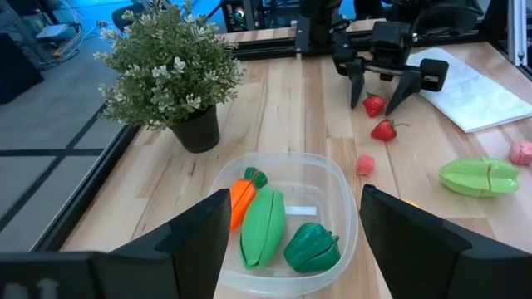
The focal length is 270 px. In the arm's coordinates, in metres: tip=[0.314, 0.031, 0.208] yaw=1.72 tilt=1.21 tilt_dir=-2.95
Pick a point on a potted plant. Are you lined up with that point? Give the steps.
Potted plant: at (170, 61)
Where the gripper would land if lowered straight down: below the picture
Gap right in the picture ~ -0.134 m
Gap up in the picture ~ 0.252 m
Picture right, in the arm's axes = (cos(yaw), sin(yaw)) = (cos(1.72), sin(1.72)) = (-0.149, 0.989)
Picture up, in the arm's axes = (-sin(yaw), cos(yaw)) = (-0.989, -0.149)
Move = gap right * picture right + gap up * picture up = -0.134 * (-0.149, 0.989) + 0.252 * (-0.989, -0.149) = (-0.229, -0.170) m
Target = tip + move = (0.314, 0.031) + (-0.229, -0.170) = (0.085, -0.139) m
Distance to move = sqrt((-0.229)**2 + (-0.170)**2) = 0.285 m
Lined up (within 0.02 m)? 0.285 >= 0.02, so no
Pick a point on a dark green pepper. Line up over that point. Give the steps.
Dark green pepper: at (312, 247)
Where the gripper would land if lowered straight down: below the picture
Gap right in the picture ~ 0.014 m
Gap up in the picture ~ 0.071 m
Picture right, in the arm's axes = (cos(yaw), sin(yaw)) = (cos(1.72), sin(1.72)) = (-0.149, 0.989)
Picture up, in the arm's axes = (-sin(yaw), cos(yaw)) = (-0.989, -0.149)
Move = gap right * picture right + gap up * picture up = 0.014 * (-0.149, 0.989) + 0.071 * (-0.989, -0.149) = (-0.072, 0.003) m
Target = tip + move = (0.314, 0.031) + (-0.072, 0.003) = (0.242, 0.034) m
Distance to move = sqrt((-0.072)**2 + 0.003**2) = 0.072 m
Lined up already (within 0.02 m)? 0.072 >= 0.02, so no
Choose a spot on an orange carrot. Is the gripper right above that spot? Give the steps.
Orange carrot: at (241, 195)
Where the gripper would land if lowered straight down: below the picture
Gap right in the picture ~ -0.063 m
Gap up in the picture ~ 0.144 m
Picture right, in the arm's axes = (cos(yaw), sin(yaw)) = (cos(1.72), sin(1.72)) = (-0.149, 0.989)
Picture up, in the arm's axes = (-sin(yaw), cos(yaw)) = (-0.989, -0.149)
Move = gap right * picture right + gap up * picture up = -0.063 * (-0.149, 0.989) + 0.144 * (-0.989, -0.149) = (-0.133, -0.084) m
Target = tip + move = (0.314, 0.031) + (-0.133, -0.084) = (0.181, -0.053) m
Distance to move = sqrt((-0.133)**2 + (-0.084)**2) = 0.157 m
Lined up (within 0.02 m)? 0.157 >= 0.02, so no
